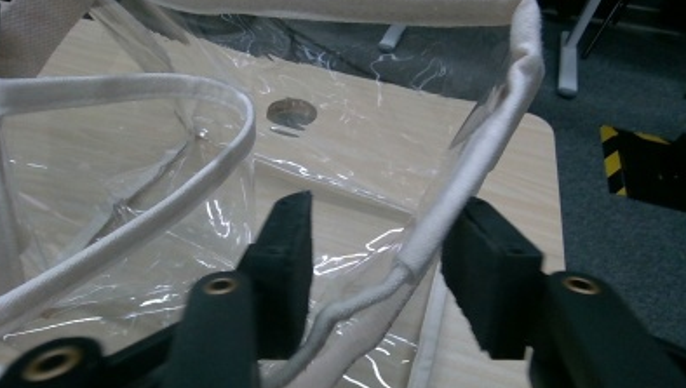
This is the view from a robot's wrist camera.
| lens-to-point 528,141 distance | 36.0 cm |
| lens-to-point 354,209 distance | 29.8 cm |
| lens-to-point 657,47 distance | 177.4 cm |
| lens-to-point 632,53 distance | 174.0 cm |
